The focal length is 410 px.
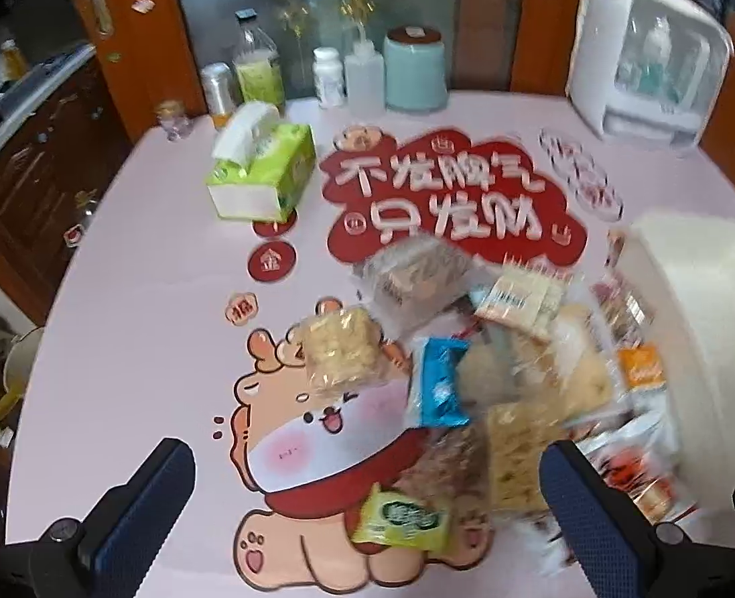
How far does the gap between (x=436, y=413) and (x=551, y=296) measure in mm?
138

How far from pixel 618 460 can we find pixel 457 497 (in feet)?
0.434

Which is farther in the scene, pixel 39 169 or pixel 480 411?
pixel 39 169

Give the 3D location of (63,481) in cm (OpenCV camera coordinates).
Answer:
(-29.4, 17.0, 28.8)

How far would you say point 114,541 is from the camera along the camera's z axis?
0.061 meters

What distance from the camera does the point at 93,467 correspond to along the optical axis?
299 millimetres

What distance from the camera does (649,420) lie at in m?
0.276

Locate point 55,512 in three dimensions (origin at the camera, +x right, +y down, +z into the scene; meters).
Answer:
(-0.299, 0.197, 0.267)

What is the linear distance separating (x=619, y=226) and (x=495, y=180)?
0.180 meters

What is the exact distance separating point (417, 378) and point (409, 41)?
1.683 feet

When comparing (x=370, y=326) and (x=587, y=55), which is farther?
(x=587, y=55)

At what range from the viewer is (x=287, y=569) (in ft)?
0.832

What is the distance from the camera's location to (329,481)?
29.7 cm

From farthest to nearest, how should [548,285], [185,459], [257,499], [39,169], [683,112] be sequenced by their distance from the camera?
[39,169] > [683,112] > [548,285] > [257,499] > [185,459]

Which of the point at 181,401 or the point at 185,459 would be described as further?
the point at 181,401

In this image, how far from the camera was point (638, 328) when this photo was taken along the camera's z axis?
13.42 inches

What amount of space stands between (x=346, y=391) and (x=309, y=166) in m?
0.319

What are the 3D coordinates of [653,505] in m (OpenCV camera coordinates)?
(0.220, 0.153, 0.228)

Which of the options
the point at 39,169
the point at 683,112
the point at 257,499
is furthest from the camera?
the point at 39,169

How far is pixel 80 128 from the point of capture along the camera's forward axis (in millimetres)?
1320

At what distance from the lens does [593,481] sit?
0.265ft

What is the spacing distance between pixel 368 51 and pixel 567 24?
0.395 meters

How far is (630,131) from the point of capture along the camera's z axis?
57.1 centimetres
